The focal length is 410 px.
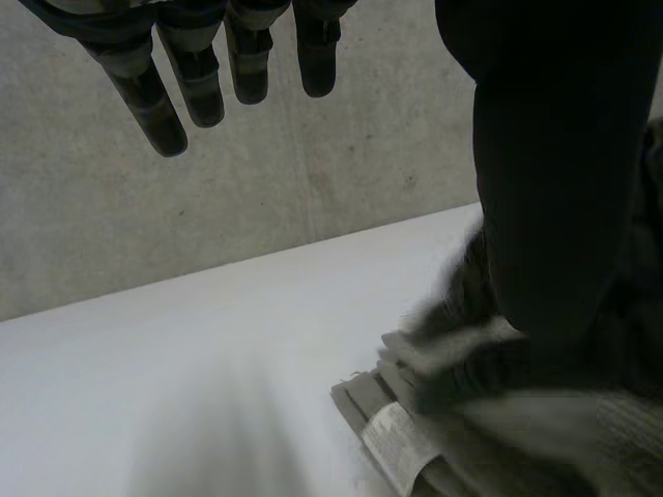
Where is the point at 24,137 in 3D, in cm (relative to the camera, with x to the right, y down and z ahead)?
(-42.4, -15.8, 55.4)

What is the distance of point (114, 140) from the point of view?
593 mm

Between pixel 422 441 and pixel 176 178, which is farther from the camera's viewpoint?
pixel 176 178

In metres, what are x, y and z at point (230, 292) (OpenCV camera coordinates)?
(-0.145, 0.058, 0.580)

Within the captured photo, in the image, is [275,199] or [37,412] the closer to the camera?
[37,412]

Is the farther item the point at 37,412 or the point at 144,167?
the point at 144,167

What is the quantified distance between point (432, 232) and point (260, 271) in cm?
30.6

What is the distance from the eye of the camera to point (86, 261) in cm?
61.5

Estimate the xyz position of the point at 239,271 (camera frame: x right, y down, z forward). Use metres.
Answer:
(-0.148, 0.032, 0.651)

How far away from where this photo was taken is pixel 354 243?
70.4 cm

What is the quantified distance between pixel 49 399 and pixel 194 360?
0.131 metres

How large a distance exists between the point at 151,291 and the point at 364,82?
49.6cm

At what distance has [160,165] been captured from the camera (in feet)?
2.044

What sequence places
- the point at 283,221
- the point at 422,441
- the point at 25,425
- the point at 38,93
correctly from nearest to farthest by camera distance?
the point at 422,441, the point at 25,425, the point at 38,93, the point at 283,221

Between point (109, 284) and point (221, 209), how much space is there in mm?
208

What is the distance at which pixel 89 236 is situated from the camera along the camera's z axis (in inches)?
24.01

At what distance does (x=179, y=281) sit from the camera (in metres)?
0.647

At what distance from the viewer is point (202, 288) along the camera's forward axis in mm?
606

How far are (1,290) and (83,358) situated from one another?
0.833ft

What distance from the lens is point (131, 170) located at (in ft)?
2.001

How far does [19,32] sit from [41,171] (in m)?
0.178

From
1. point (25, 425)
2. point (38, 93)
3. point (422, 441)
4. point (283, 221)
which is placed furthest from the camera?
point (283, 221)

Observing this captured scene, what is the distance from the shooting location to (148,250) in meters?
0.644
